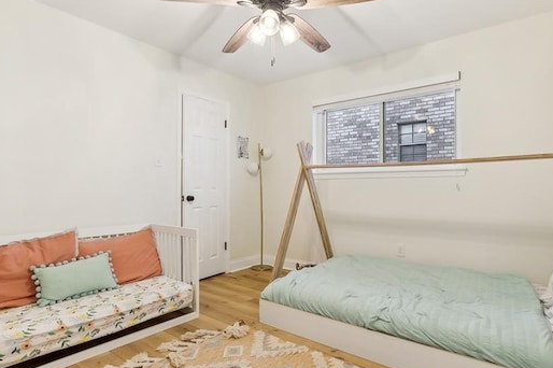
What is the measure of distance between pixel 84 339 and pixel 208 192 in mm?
2066

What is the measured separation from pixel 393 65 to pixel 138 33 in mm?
2530

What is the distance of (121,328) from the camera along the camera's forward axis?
6.76 ft

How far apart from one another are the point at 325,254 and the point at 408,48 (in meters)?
2.39

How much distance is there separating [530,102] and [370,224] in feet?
5.82

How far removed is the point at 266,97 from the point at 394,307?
11.0 ft

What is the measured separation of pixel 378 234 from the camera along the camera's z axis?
339 centimetres

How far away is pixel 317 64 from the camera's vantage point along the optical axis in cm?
369

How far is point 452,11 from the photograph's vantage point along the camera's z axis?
8.45 ft

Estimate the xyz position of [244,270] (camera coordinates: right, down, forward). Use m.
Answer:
(-0.40, 1.12, 4.04)

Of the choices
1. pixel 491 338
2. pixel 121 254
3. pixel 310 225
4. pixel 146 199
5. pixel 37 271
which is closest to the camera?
pixel 491 338

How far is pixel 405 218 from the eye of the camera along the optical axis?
3.23 m

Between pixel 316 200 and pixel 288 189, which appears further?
pixel 288 189

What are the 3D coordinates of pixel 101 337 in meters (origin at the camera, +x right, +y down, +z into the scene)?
(-1.19, 1.05, 2.15)

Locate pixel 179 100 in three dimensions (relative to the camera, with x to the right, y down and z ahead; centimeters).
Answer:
(-104, -89, 346)

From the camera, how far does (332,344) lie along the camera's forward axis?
2.04 meters

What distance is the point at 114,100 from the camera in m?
2.95

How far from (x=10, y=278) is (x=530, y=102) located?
4.08 meters

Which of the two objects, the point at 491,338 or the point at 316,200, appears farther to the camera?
the point at 316,200

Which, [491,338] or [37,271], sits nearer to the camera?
[491,338]

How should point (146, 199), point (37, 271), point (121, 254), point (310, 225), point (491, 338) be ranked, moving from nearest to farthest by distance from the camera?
point (491, 338), point (37, 271), point (121, 254), point (146, 199), point (310, 225)

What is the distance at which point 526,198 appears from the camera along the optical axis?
8.56ft

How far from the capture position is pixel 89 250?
2.49 m
